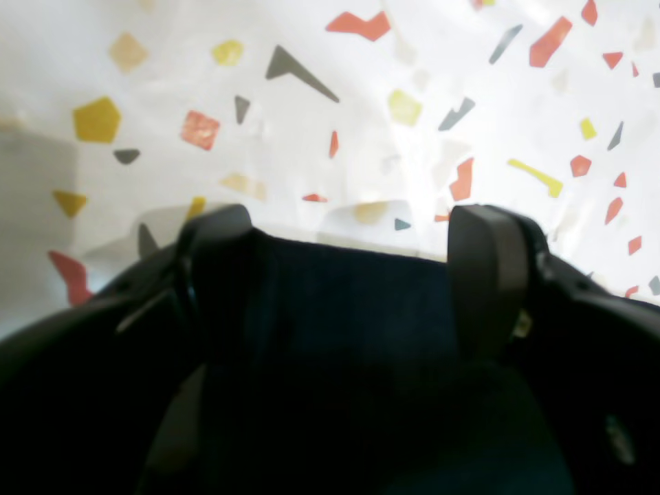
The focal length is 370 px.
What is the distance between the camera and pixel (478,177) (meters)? 0.131 m
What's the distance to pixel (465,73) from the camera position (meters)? 0.122 m
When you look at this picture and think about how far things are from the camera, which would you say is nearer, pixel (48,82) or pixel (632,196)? pixel (48,82)
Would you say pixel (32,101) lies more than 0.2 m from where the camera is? no
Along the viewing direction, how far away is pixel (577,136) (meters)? 0.136 m
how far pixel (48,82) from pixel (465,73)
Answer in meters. 0.118 m
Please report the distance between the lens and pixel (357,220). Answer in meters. 0.126 m
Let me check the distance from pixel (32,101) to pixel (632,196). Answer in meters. 0.205 m
